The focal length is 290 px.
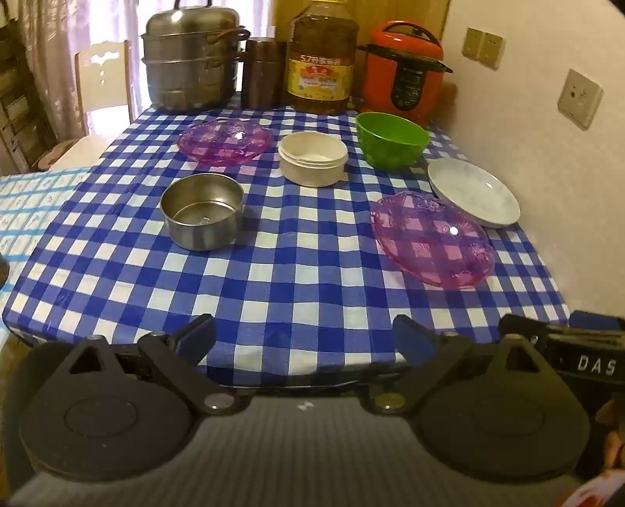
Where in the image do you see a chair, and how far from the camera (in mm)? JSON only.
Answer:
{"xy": [103, 77], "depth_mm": 1092}

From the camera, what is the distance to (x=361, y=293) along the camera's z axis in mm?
334

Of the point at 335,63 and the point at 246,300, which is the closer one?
the point at 246,300

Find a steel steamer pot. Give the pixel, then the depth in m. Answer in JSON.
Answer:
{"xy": [192, 57], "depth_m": 0.548}

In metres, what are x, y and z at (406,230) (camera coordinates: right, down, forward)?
(0.152, -0.024, 0.420)

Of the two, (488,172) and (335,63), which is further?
(335,63)

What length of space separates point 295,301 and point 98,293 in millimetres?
243

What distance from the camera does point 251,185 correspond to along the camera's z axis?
0.472 metres

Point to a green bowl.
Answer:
(391, 140)

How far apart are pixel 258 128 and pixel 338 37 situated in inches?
12.14

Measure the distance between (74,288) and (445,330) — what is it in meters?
0.465

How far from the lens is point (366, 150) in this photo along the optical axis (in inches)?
20.52

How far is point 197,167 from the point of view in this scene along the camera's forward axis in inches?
19.44

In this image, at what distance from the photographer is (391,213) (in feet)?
1.372

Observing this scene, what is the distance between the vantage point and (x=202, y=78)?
0.603m

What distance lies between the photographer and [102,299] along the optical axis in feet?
0.930

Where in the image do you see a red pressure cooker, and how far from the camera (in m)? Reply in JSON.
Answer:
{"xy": [402, 73], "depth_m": 0.578}

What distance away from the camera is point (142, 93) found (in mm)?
1331

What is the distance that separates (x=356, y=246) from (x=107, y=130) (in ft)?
5.621

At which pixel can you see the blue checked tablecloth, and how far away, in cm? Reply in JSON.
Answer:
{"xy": [273, 273], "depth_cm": 34.7}

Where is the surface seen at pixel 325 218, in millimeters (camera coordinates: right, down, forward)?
(30, -42, 425)

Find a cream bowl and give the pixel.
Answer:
(313,158)

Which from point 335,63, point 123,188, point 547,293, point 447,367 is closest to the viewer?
point 447,367
